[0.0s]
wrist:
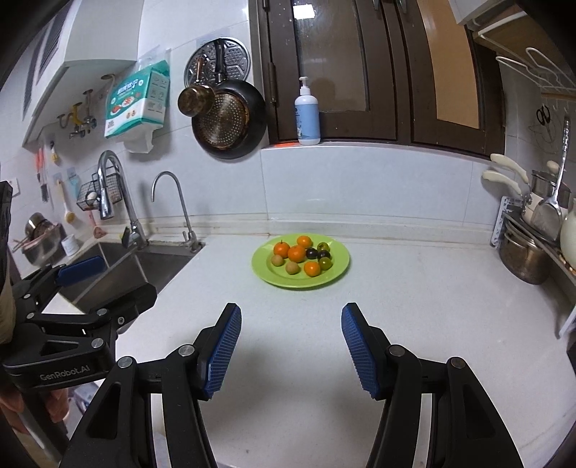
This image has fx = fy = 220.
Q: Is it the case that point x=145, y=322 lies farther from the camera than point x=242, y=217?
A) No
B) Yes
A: A
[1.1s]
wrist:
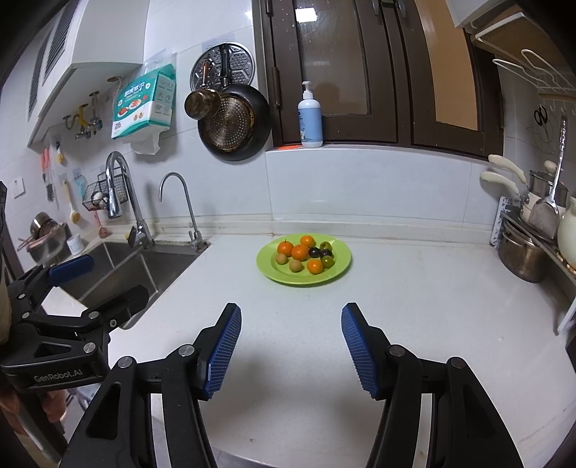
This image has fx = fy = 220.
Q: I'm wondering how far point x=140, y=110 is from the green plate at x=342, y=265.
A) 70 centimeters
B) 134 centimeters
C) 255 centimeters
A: A
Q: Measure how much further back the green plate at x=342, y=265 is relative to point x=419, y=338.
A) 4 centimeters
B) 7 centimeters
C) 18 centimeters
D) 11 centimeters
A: C
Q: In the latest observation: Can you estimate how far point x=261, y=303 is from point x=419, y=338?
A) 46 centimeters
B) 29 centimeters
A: B
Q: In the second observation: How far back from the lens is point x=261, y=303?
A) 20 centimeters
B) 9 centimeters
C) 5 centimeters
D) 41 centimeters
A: D
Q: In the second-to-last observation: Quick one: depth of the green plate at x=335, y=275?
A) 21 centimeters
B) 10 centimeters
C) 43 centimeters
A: C
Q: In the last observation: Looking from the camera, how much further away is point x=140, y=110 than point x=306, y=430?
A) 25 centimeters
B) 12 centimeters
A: A
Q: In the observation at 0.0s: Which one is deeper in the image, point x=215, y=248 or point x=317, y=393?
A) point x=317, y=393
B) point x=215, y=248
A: B
